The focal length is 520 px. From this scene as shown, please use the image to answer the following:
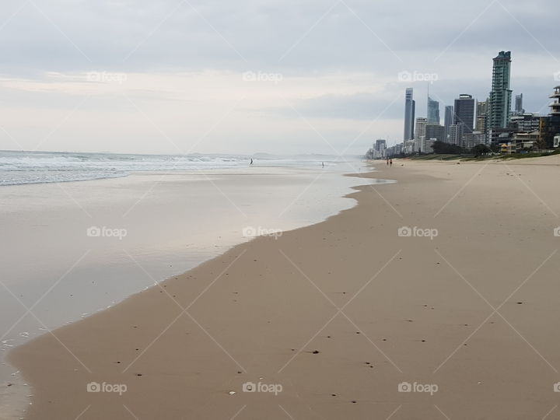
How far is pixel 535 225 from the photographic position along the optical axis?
11.9 meters

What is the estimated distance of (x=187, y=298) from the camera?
6239 mm

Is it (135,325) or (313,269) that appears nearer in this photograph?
(135,325)

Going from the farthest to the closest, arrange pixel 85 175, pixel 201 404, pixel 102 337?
pixel 85 175 > pixel 102 337 > pixel 201 404

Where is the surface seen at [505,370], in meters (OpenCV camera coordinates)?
(1.79, 1.28, 4.30)

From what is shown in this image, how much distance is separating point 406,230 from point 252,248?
12.9 ft

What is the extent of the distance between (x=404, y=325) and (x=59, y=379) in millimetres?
3257

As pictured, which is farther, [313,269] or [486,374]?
[313,269]

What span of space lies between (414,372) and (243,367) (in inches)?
54.0

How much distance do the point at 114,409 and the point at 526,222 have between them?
1137 cm

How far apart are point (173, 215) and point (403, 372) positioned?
1069cm

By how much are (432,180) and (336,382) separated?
31.0 meters

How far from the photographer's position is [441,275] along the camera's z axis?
7397 millimetres

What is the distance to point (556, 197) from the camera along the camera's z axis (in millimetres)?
18408

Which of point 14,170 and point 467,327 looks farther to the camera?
point 14,170

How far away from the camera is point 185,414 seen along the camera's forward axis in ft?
11.6

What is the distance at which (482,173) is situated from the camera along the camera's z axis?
42.7m

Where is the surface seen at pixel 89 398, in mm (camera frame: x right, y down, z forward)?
(-1388, 1377, 3736)

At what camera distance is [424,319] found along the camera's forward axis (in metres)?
5.50

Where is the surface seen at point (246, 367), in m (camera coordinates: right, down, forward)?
(-0.27, 1.30, 4.29)

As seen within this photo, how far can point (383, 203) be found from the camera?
18.2 m

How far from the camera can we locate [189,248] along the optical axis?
9.46 metres

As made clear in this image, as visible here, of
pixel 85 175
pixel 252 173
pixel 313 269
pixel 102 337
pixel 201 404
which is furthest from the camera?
pixel 252 173
